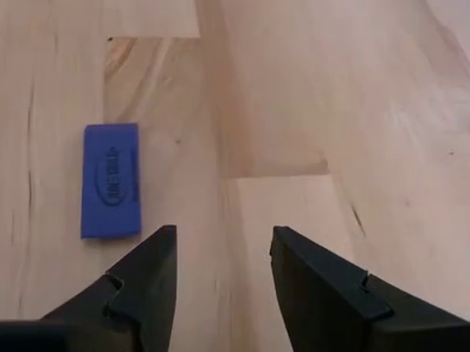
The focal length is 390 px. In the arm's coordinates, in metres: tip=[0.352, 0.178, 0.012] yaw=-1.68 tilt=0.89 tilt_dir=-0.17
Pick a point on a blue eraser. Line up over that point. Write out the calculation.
Blue eraser: at (110, 181)
Spot straight below the gripper: (215, 269)
Error right in the image ≈ -0.038 m
Error up in the image ≈ 0.029 m
Image right, in the arm's axes = (cos(yaw), sin(yaw)) = (cos(-1.68), sin(-1.68)) = (-0.109, -0.994)
Image up, in the arm's axes = (-sin(yaw), cos(yaw)) = (0.994, -0.109)
Move = error right × image right + error up × image up = -0.038 × (-0.109, -0.994) + 0.029 × (0.994, -0.109) = (0.033, 0.035) m
New position = tip + move = (0.352, 0.178) + (0.033, 0.035) = (0.385, 0.213) m
Length of the move = √(0.033² + 0.035²) = 0.048 m
Lined up to begin with (within 0.02 m)? 0.048 ≥ 0.02, so no
